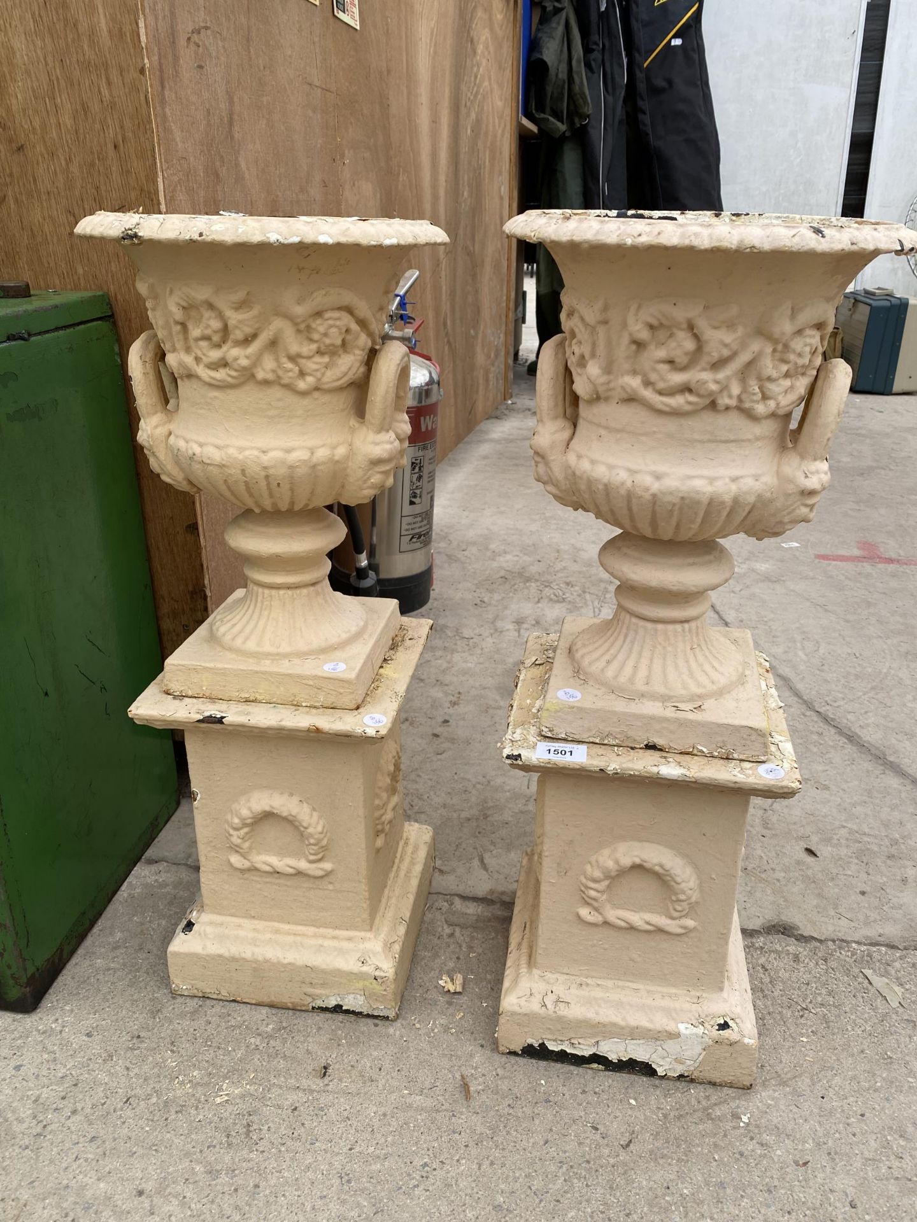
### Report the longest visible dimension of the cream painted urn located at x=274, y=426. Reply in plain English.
I'd guess 0.53 m.

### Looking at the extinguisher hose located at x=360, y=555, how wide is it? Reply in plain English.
About 0.02 m across.

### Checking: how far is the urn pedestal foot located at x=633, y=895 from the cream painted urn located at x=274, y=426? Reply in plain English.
~0.68 m

